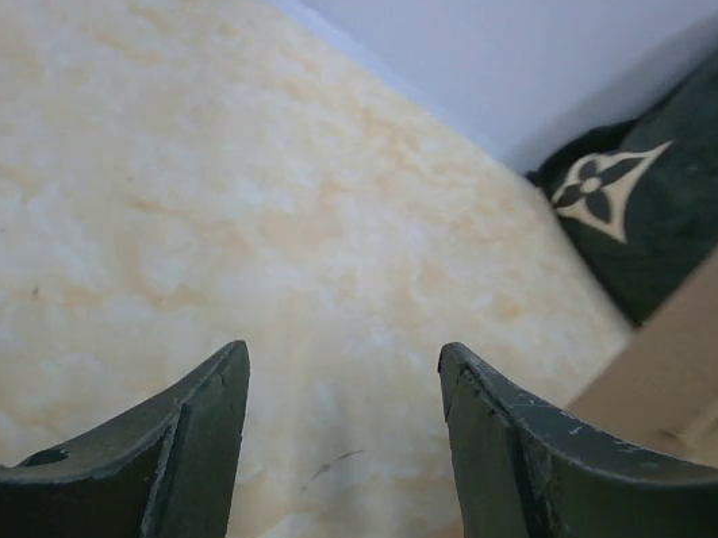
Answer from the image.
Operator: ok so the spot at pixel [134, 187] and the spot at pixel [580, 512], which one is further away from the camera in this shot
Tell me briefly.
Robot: The spot at pixel [134, 187], it's more distant.
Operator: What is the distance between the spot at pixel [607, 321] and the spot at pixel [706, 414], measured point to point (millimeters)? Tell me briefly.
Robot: Best guess: 483mm.
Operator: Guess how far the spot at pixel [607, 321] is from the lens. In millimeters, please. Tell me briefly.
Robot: The depth is 604mm.
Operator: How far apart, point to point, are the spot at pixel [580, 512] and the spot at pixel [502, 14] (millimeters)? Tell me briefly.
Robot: 599mm or so.
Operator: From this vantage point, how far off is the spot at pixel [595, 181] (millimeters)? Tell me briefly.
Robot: About 623mm from the camera.
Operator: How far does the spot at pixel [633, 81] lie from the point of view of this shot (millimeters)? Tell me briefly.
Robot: 630mm, roughly.
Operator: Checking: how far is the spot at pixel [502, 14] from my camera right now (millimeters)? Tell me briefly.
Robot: 566mm from the camera.
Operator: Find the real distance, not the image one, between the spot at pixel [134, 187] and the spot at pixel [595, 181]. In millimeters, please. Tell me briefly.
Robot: About 522mm, straight-line.
